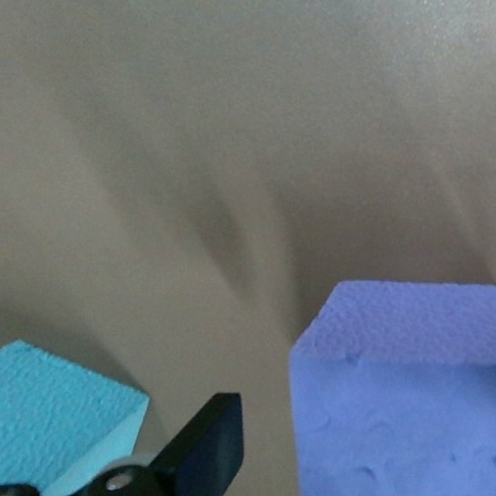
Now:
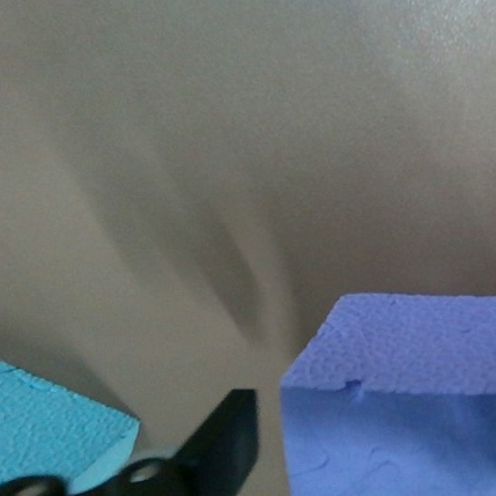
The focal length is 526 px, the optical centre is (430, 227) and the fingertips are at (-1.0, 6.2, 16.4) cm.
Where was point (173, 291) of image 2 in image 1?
[184, 275]
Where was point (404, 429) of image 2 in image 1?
[396, 395]
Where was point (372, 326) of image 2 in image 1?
[367, 308]
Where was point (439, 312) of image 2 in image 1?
[427, 297]
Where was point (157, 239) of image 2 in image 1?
[169, 229]
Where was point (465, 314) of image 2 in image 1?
[449, 299]
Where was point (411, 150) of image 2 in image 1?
[403, 153]
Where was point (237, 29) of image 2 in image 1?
[247, 41]
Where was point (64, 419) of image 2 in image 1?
[81, 393]
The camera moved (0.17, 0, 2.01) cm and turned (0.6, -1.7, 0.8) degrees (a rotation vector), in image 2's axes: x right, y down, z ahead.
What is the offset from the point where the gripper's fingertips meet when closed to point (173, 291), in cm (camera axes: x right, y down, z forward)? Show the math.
Same point in image 1: (184, 275)
Lens distortion: small
Without the rotation = (184, 275) rotated by (-0.6, 1.7, -0.8) degrees = (203, 283)
Disparity in x = 203 − 173 = 30 px
Pixels from centre = 203 − 430 = -227 px
Depth = (focal length × move right − pixels from centre × move ahead) ÷ disparity = (526 × 0.17 − (-227) × 2.01) ÷ 30 = (89.42 − (-456.27)) ÷ 30 = 545.69 ÷ 30 = 18.2 cm
Right of the camera = (x − centre x) × depth ÷ focal length = (173 − 430) × 18.2 ÷ 526 = -8.9 cm
Down from the camera = (y − centre y) × depth ÷ focal length = (291 − 227) × 18.2 ÷ 526 = 2.2 cm
Offset = (right, down, depth) − fingertips = (-8.9, 2.2, 18.2) − (-1.0, 6.2, 16.4) = (-7.9, -4.0, 1.8) cm
Between the fingers? no
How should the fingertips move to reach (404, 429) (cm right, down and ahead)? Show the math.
Same point in image 1: (396, 395)
Lens distortion: small
Without the rotation = (396, 395) rotated by (-0.6, 1.7, -0.8) degrees = (414, 401)
Disparity in y = 401 − 429 = -28 px
Pixels from centre = 401 − 227 = 174 px
Depth = (focal length × move down − pixels from centre × move ahead) ÷ disparity = (526 × 0 − 174 × 2.01) ÷ (-28) = (0 − 349.74) ÷ (-28) = -349.74 ÷ (-28) = 12.5 cm
Right of the camera = (x − centre x) × depth ÷ focal length = (404 − 430) × 12.5 ÷ 526 = -0.6 cm
Down from the camera = (y − centre y) × depth ÷ focal length = (429 − 227) × 12.5 ÷ 526 = 4.8 cm
Offset = (right, down, depth) − fingertips = (-0.6, 4.8, 12.5) − (-1.0, 6.2, 16.4) = (0.4, -1.4, -3.9) cm
Between the fingers? maybe
